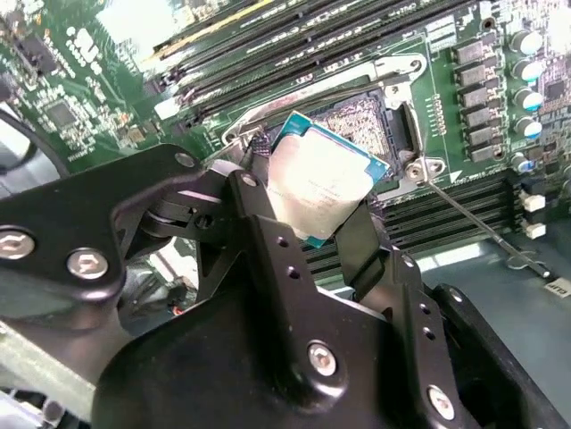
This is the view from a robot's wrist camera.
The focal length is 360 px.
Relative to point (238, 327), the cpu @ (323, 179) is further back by 7.4 cm.
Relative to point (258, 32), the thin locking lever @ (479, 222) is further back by 4.8 cm.
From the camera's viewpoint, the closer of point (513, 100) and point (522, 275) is point (513, 100).
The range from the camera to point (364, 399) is 6.6 cm.
